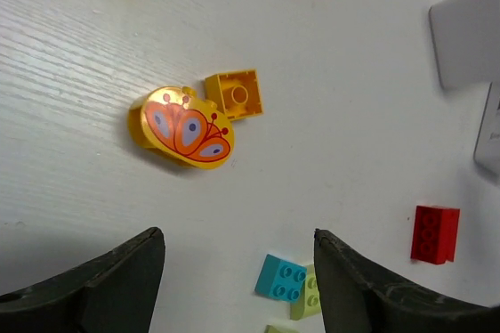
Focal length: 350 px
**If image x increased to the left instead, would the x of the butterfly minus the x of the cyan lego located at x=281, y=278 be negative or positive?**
positive

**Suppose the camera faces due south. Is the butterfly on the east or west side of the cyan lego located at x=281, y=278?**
east

